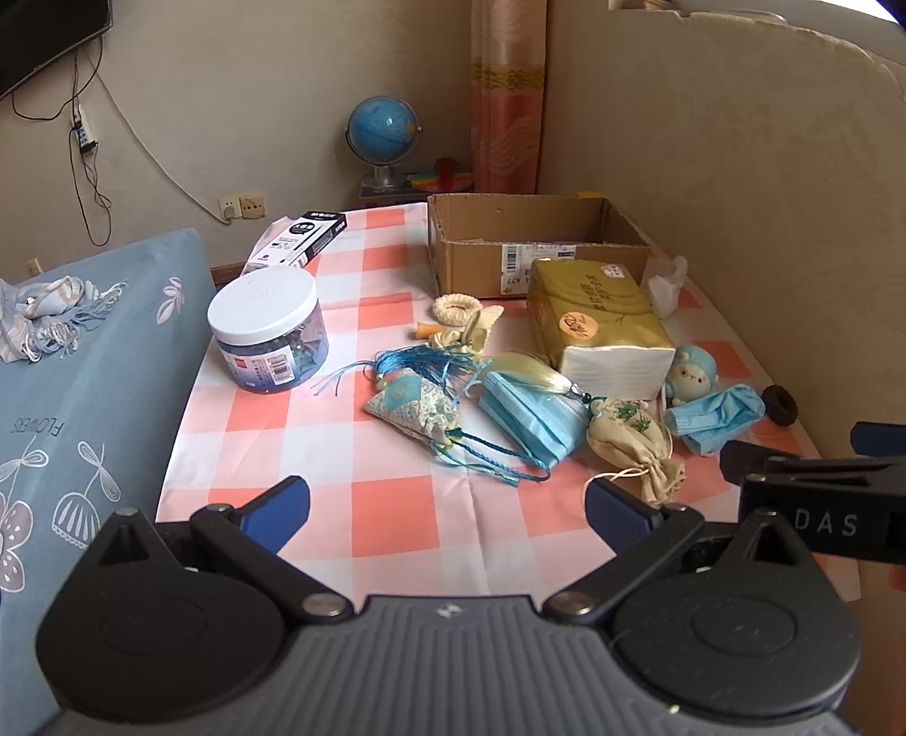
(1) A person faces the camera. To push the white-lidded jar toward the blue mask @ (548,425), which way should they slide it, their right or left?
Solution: left
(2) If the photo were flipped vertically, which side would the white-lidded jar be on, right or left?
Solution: left
